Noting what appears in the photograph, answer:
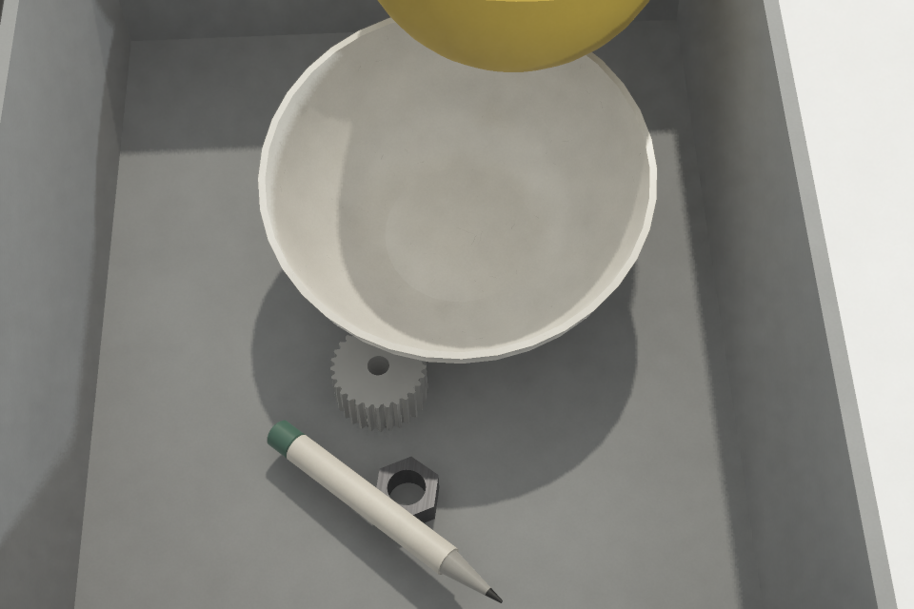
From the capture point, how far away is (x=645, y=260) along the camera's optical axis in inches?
28.12

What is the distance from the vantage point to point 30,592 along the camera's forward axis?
0.57 metres

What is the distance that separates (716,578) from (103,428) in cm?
27.8

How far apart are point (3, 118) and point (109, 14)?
0.651 feet

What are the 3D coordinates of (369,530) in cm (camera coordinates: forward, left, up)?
(64.5, 3.8, -9.7)

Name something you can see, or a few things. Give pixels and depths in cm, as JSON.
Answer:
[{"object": "marker", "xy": [375, 506], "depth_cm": 62.3}, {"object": "bowl", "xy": [454, 196], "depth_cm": 70.7}]

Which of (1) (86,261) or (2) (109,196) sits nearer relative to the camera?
(1) (86,261)

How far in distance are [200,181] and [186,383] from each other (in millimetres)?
114

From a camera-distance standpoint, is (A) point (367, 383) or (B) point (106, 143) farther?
(B) point (106, 143)

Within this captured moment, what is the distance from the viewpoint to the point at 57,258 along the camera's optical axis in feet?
2.05

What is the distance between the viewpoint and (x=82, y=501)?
2.133 feet

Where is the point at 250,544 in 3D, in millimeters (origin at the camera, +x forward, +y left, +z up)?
(643, 89, -103)

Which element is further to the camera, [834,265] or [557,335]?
[834,265]

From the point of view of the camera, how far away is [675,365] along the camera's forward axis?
0.68 meters

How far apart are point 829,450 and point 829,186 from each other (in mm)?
267

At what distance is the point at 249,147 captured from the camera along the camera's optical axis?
0.75 m

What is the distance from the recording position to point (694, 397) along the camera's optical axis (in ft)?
2.22

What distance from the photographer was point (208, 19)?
77.9 centimetres
